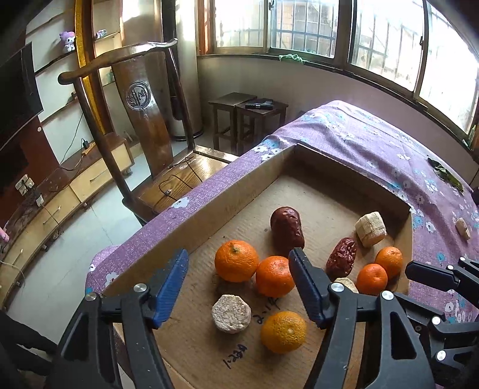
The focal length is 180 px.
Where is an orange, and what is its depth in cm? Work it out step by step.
Position in the image: (236, 261)
Endpoints: (226, 281), (245, 241)
Size in the image = √((245 − 226)² + (281 − 241)²) = 44 px
Real size ≈ 3.6 cm
Depth = focal length × real size / size in the image = 180 × 3.6 / 44 = 14.7 cm
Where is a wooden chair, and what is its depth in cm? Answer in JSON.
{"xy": [143, 119], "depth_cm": 51.7}
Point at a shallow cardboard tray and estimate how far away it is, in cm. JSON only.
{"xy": [239, 194], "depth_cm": 20.0}
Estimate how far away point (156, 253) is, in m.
0.136
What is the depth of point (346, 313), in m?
0.055
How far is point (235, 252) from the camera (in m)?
0.140
